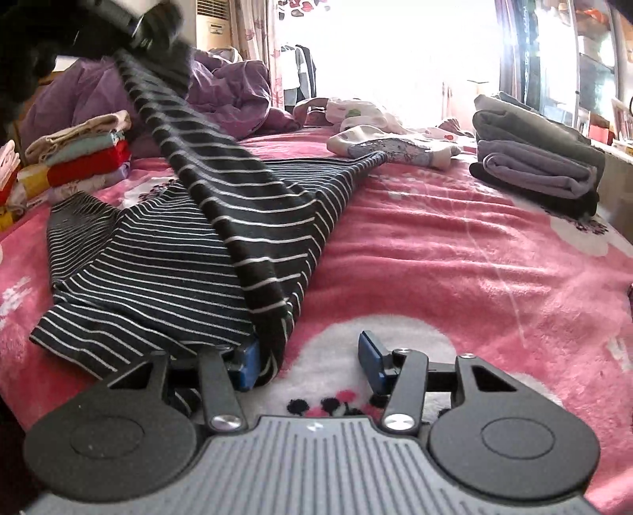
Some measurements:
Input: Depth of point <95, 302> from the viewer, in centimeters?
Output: I'd say 18.2 centimeters.
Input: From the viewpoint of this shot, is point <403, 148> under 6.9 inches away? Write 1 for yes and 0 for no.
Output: 0
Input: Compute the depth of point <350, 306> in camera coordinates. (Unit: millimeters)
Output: 190 millimeters, roughly.
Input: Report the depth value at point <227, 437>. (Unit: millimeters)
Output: Close to 53 millimeters.
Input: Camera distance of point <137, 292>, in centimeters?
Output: About 20.3 centimeters.
